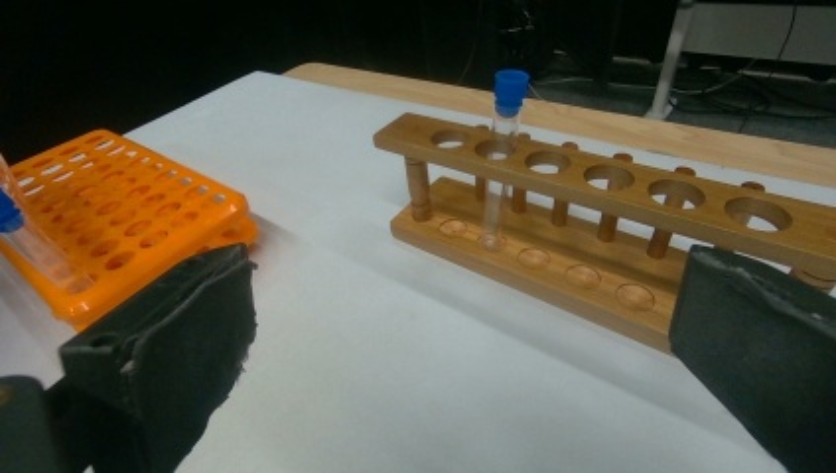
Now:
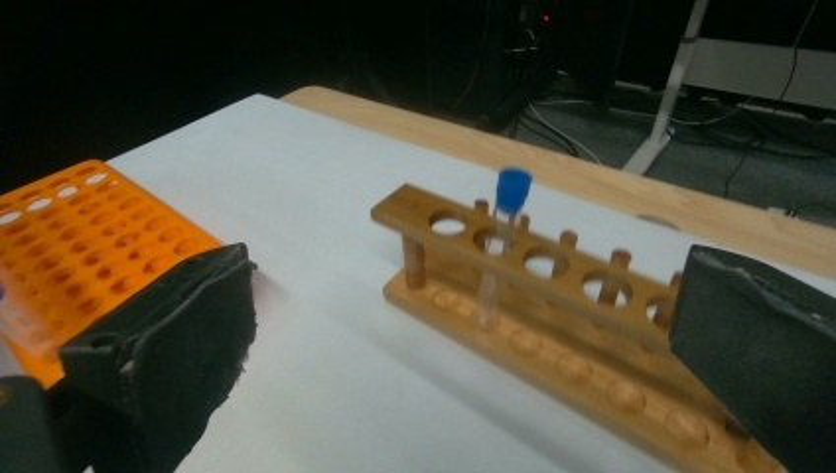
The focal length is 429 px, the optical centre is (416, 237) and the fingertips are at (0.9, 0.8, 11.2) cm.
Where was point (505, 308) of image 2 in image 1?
[511, 230]
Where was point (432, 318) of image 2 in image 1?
[440, 245]
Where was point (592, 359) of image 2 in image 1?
[600, 268]
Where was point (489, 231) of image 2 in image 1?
[491, 143]
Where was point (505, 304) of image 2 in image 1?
[511, 227]
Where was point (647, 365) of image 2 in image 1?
[655, 269]
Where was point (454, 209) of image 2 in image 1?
[455, 129]
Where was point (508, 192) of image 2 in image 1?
[505, 87]
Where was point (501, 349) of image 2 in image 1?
[510, 266]
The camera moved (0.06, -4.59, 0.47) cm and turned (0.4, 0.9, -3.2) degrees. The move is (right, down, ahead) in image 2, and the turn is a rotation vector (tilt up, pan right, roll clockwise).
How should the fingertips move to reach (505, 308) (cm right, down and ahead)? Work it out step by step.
Match in image 1: (511, 230)
Lens distortion: small
With the camera's turn undone = (511, 230) rotated by (-0.4, -0.9, 3.2) degrees = (504, 238)
Disparity in y = 238 - 308 = -70 px
Pixels from centre = 238 - 237 = 1 px
Depth = (focal length · move down - pixels from centre · move ahead) / disparity = (429 · (-4.59) - 1 · 0.47) / (-70) = (-1969.11 - 0.47) / (-70) = -1969.58 / (-70) = 28.1 cm
Right of the camera = (x - centre x) · depth / focal length = (505 - 416) · 28.1 / 429 = 5.8 cm
Down from the camera = (y - centre y) · depth / focal length = (308 - 237) · 28.1 / 429 = 4.7 cm
From the fingertips = (right, down, depth) - fingertips = (5.8, 4.7, 28.1) - (0.9, 0.8, 11.2) = (4.9, 3.9, 16.9) cm
Is that point where the fingertips would close? no
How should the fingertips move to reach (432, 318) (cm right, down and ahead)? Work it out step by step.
Match in image 1: (440, 245)
Lens distortion: small
With the camera's turn undone = (440, 245) rotated by (-0.4, -0.9, 3.2) degrees = (433, 249)
Disparity in y = 249 - 318 = -69 px
Pixels from centre = 249 - 237 = 12 px
Depth = (focal length · move down - pixels from centre · move ahead) / disparity = (429 · (-4.59) - 12 · 0.47) / (-69) = (-1969.11 - 5.64) / (-69) = -1974.75 / (-69) = 28.6 cm
Right of the camera = (x - centre x) · depth / focal length = (432 - 416) · 28.6 / 429 = 1.1 cm
Down from the camera = (y - centre y) · depth / focal length = (318 - 237) · 28.6 / 429 = 5.4 cm
From the fingertips = (right, down, depth) - fingertips = (1.1, 5.4, 28.6) - (0.9, 0.8, 11.2) = (0.2, 4.6, 17.4) cm
Is that point where the fingertips would close? no
